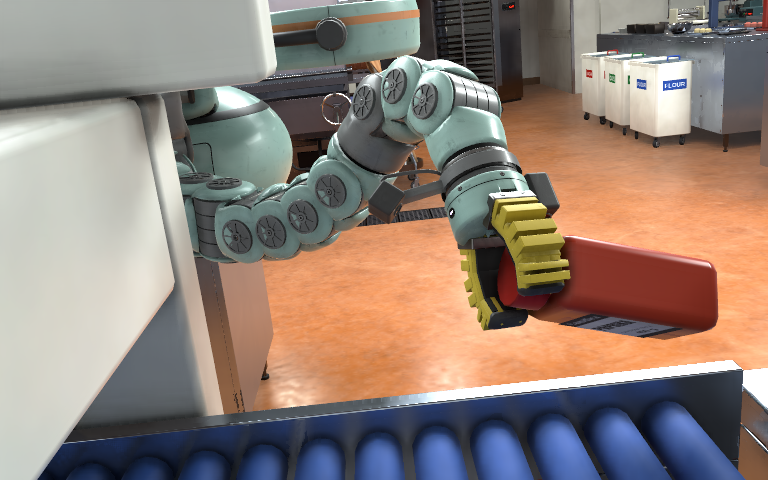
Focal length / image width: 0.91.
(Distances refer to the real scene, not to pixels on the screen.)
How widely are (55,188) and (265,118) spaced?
729 millimetres

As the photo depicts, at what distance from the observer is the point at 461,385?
2.463 metres

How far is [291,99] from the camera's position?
4.591 meters

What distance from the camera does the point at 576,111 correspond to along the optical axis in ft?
27.810

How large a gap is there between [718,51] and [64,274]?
5898mm

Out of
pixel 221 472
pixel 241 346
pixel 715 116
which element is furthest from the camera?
pixel 715 116

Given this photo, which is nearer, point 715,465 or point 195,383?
point 715,465

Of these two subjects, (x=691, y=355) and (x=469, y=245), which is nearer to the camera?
(x=469, y=245)

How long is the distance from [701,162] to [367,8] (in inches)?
199.01

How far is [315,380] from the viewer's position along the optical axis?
2.608 meters

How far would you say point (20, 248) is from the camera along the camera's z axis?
33.6 centimetres

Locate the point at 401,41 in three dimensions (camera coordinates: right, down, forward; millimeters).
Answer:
(23, -258, 910)

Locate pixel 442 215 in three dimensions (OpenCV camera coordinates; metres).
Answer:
(0.385, -0.161, 4.615)

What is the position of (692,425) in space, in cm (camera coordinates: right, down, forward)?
(25.0, 15.0, 56.8)

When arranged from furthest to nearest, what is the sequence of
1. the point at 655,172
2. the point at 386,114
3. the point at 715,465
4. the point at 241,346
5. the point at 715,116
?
the point at 715,116 → the point at 655,172 → the point at 241,346 → the point at 386,114 → the point at 715,465

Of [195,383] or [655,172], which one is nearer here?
[195,383]

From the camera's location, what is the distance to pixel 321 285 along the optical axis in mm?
3577

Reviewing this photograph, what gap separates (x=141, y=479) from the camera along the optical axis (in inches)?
22.60

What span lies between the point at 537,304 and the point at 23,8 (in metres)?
0.438

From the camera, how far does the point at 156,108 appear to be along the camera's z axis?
0.575 m

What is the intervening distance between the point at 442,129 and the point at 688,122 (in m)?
5.928

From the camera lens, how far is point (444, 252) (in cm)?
388.1

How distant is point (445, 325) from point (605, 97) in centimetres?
486.5
